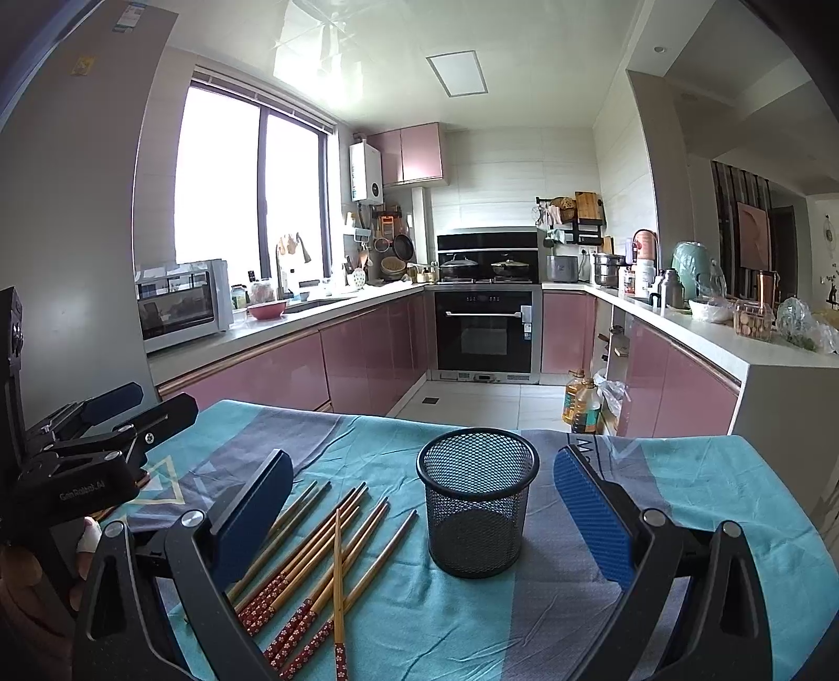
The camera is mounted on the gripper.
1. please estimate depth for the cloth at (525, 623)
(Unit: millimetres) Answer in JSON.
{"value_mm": 159}
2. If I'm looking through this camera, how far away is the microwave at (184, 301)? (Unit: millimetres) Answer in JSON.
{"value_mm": 771}
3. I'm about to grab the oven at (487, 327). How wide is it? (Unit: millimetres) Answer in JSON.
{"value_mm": 814}
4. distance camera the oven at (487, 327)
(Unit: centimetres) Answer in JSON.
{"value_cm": 235.7}
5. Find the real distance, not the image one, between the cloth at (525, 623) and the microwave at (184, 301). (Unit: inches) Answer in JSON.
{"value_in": 41.8}
